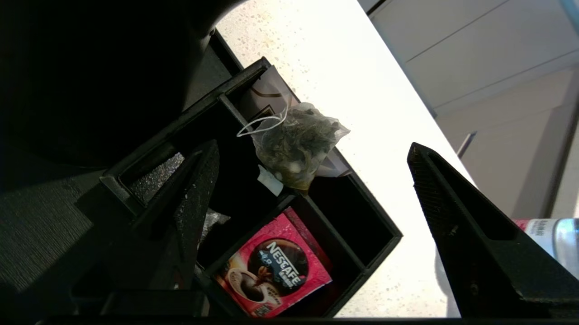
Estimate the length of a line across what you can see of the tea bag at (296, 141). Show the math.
Real size ≈ 4.5 cm
Edge pixels: (263, 117), (323, 161)
Size in the image = √((323 - 263)² + (161 - 117)²) = 74 px
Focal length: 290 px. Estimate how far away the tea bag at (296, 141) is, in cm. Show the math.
Depth = focal length × real size / size in the image = 290 × 4.5 / 74 = 17.6 cm
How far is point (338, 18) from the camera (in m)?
0.378
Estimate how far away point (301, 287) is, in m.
0.221
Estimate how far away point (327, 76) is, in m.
0.350
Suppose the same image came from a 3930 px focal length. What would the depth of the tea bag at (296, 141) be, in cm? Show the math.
Depth = focal length × real size / size in the image = 3930 × 4.5 / 74 = 239.0 cm
